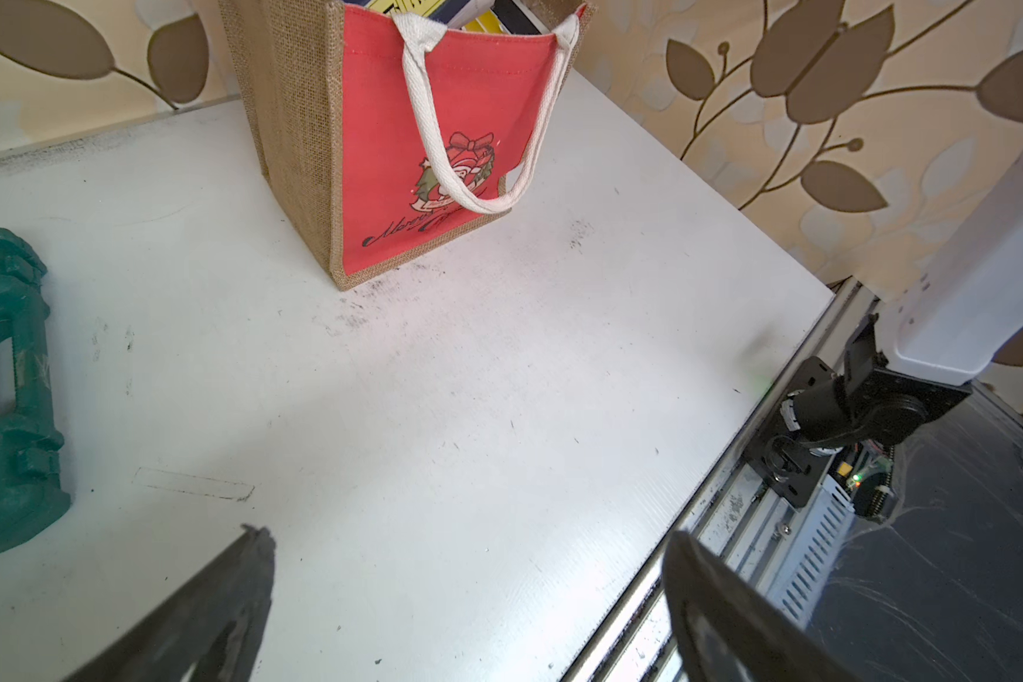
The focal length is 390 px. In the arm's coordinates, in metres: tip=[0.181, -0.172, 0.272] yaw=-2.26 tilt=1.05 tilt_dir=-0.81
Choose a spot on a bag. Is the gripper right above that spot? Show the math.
Bag: pixel (386, 180)
Where the gripper would land: (401, 581)
Error right in the image ~ -0.046 m
Error up in the image ~ 0.278 m
Image right, in the arm's axes = (cos(yaw), sin(yaw)) = (cos(-2.26), sin(-2.26)) = (-0.636, -0.772)
Image up, in the arm's axes = (-sin(yaw), cos(yaw)) = (0.772, -0.636)
Move = error right * image right + error up * image up = -0.046 * (-0.636, -0.772) + 0.278 * (0.772, -0.636) = (0.244, -0.141) m
New position = tip + move = (0.181, -0.172) + (0.244, -0.141) = (0.425, -0.313) m
Distance to move = sqrt(0.244**2 + (-0.141)**2) = 0.282 m
Lined up (within 0.02 m)? 0.282 >= 0.02, so no
